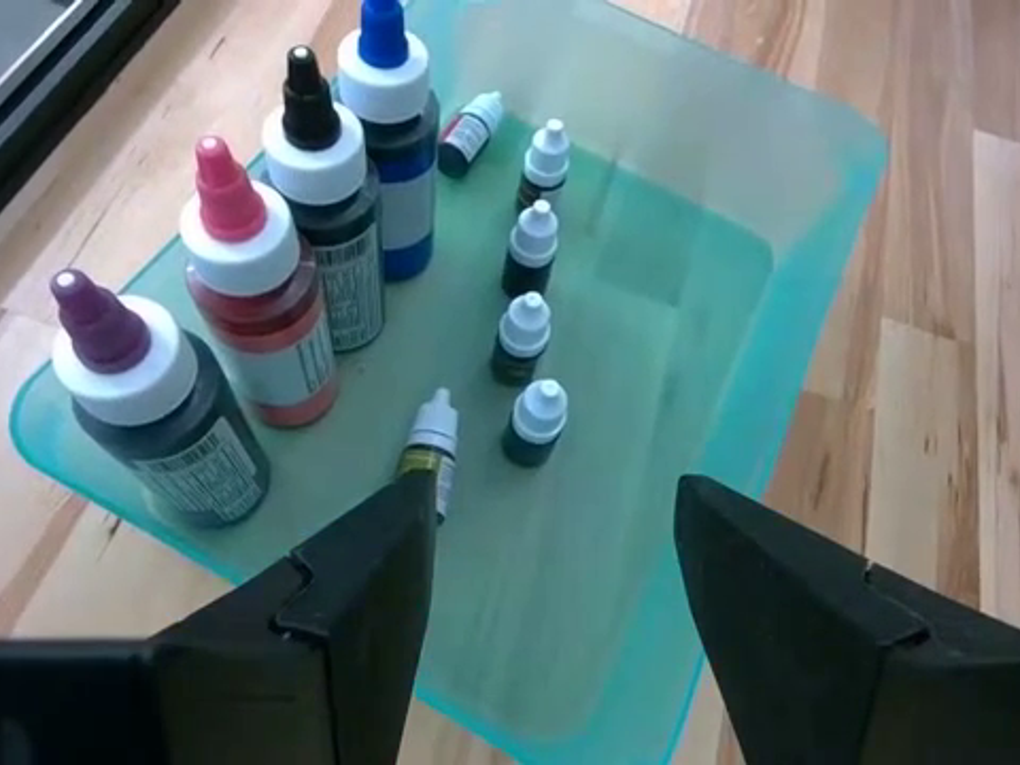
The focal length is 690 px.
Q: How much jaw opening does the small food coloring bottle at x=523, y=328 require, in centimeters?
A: 1.8 centimeters
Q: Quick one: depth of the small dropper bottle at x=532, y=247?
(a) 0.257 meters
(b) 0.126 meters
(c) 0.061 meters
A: a
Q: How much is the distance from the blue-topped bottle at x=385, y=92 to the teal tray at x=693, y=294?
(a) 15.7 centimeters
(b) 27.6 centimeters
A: a
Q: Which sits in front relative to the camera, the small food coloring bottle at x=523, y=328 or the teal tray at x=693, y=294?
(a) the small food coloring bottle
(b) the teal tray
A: a
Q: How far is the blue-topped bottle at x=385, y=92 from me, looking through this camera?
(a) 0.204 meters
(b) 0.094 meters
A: a
